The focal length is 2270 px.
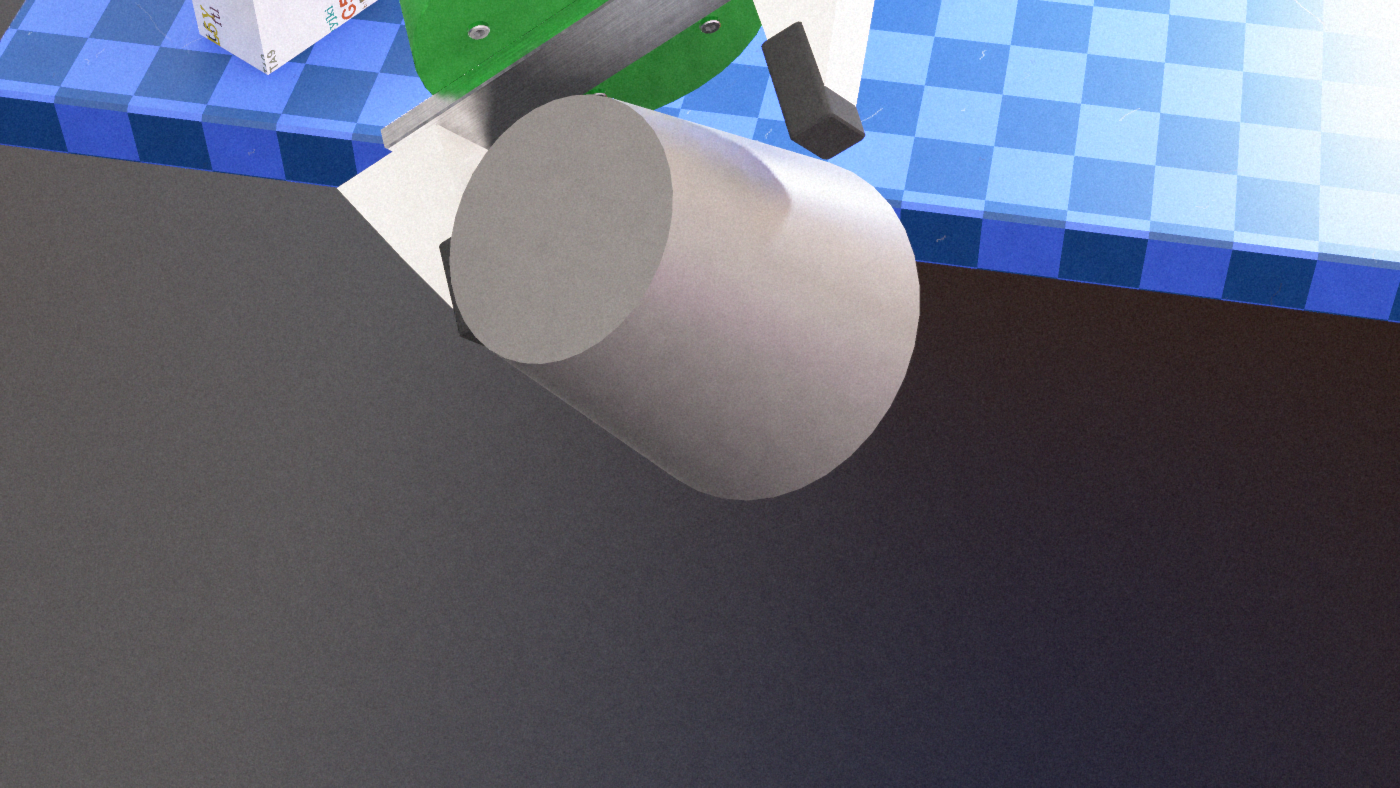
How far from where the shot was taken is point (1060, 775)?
1.696 m

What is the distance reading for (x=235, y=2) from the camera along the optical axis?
34.11 inches

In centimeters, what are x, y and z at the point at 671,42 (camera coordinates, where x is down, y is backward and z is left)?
(-8.2, -52.8, 0.7)

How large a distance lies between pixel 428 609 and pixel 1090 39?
1.033 metres

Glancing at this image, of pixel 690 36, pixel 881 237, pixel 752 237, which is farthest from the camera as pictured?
pixel 690 36

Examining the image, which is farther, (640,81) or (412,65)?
(412,65)

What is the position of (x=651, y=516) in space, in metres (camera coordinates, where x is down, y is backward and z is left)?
(0.101, -1.867, 0.040)

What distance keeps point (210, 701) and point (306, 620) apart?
10.1cm

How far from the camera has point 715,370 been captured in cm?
46.0

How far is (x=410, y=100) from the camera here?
87.4cm

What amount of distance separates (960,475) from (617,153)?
1464 millimetres

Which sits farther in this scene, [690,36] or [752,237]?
[690,36]

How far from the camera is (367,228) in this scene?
2.099 m

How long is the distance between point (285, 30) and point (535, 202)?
449 mm

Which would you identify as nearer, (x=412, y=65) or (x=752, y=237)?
(x=752, y=237)

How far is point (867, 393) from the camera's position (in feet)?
1.596

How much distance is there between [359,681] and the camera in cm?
176.1

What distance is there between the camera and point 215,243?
2.088 metres

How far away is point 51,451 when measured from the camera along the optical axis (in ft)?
6.307

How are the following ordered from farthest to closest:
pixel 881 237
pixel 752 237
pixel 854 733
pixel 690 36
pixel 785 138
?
pixel 854 733 > pixel 785 138 > pixel 690 36 > pixel 881 237 > pixel 752 237

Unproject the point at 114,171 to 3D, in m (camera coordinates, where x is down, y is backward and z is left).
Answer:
(-0.211, -2.155, 0.556)

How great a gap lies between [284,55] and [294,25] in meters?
0.013

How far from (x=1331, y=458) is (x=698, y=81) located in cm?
145.8
